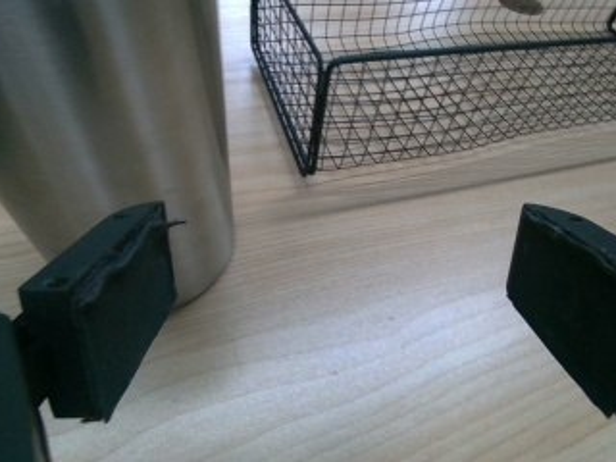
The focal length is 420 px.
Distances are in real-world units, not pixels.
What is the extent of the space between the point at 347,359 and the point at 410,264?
65 millimetres

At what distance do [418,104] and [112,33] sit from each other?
25.0 centimetres

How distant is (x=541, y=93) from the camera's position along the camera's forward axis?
33.2cm

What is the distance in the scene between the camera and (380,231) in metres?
0.235

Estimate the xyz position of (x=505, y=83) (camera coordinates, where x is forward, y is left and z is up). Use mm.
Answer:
(337, -161, 121)

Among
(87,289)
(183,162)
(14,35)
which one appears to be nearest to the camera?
(87,289)

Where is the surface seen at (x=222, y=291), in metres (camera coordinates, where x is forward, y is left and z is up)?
(0.205, 0.042, -0.030)

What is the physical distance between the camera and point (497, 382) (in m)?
0.190

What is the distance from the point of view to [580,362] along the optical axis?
7.4 cm

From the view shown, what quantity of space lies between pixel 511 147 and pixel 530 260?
0.770 feet

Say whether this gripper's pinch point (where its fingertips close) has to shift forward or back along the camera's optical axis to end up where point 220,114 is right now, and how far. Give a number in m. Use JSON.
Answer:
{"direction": "forward", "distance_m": 0.041}

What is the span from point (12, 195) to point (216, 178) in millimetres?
67

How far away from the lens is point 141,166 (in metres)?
0.132

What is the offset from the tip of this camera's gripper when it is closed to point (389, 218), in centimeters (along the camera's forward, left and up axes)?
(13.0, -3.5, 0.9)

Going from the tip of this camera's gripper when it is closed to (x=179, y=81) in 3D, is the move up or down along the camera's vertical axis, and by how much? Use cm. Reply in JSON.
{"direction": "up", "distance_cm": 4.6}

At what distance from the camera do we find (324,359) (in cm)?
19.0

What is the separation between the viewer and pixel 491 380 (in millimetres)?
190

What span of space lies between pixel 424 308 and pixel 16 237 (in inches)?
8.26

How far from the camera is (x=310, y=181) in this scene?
253 millimetres

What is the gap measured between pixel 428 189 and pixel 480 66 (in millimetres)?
165

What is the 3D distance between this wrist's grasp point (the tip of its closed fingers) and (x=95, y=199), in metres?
0.083

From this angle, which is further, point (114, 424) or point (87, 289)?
point (114, 424)

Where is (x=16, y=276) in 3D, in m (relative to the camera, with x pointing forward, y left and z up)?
(0.201, 0.140, -0.022)

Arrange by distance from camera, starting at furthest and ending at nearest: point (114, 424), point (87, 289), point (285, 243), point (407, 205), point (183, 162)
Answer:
point (407, 205)
point (285, 243)
point (114, 424)
point (183, 162)
point (87, 289)

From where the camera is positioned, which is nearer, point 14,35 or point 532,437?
point 14,35

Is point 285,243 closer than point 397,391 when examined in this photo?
No

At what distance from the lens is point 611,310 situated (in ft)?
0.220
